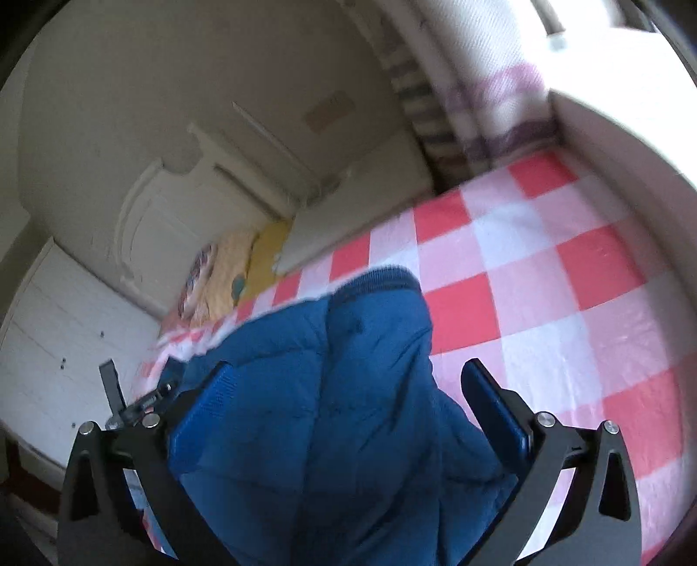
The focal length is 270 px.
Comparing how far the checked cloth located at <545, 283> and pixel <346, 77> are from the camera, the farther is pixel <346, 77>.
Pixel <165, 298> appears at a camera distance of 160.2 centimeters.
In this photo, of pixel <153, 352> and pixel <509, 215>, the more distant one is pixel <153, 352>.
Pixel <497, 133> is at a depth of 19.8 centimeters.
